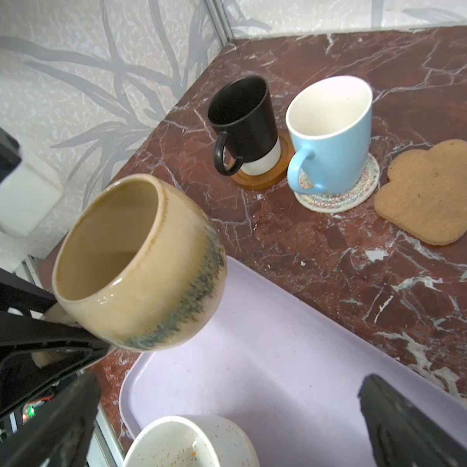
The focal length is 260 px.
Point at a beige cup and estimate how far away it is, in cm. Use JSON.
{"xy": [140, 271], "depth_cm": 12.9}
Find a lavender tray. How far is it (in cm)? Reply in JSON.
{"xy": [273, 368], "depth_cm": 27.7}
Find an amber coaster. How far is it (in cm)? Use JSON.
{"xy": [260, 182], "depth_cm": 39.7}
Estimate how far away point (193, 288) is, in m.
0.147
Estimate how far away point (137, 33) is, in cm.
59.6
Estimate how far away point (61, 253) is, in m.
0.169
